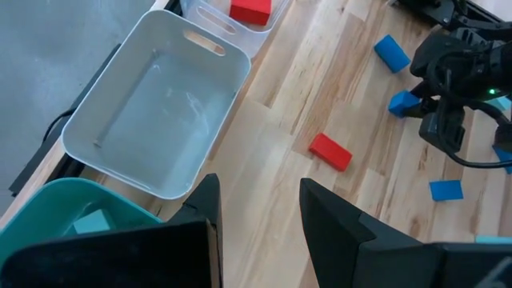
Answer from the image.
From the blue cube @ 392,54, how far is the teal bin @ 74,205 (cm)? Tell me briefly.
51.5 centimeters or so.
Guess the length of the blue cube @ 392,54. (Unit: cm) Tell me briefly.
Approximately 6.1 centimeters.
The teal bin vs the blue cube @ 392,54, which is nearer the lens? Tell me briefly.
Going with the teal bin.
